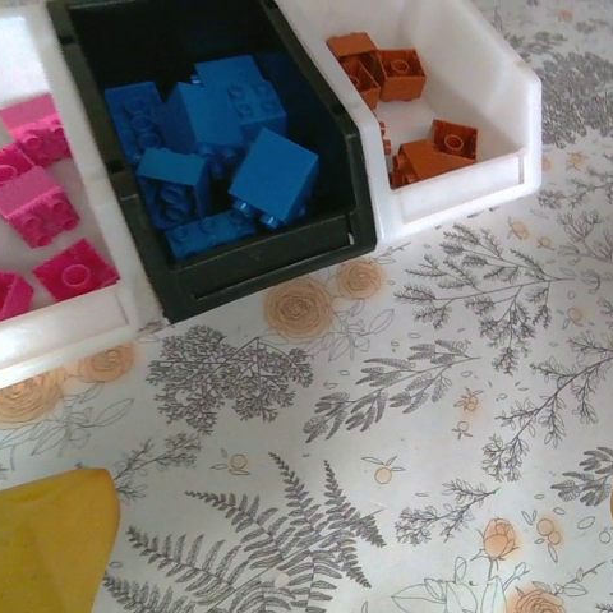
(1) If the small blue plastic brick @ 275,179 stays put, which way does the pink brick @ 33,124 go to reach it, right or left?
Solution: right
(2) In image coordinates, is the pink lego @ 75,271 located right or left of the small blue plastic brick @ 275,179?
Solution: left
(3) To get to the pink brick @ 33,124, what vertical direction in the photo does the pink lego @ 75,271 need to move in?
Solution: up
(4) Down or up in the picture: which way must the small blue plastic brick @ 275,179 go to end up at the pink lego @ 75,271?
Solution: down
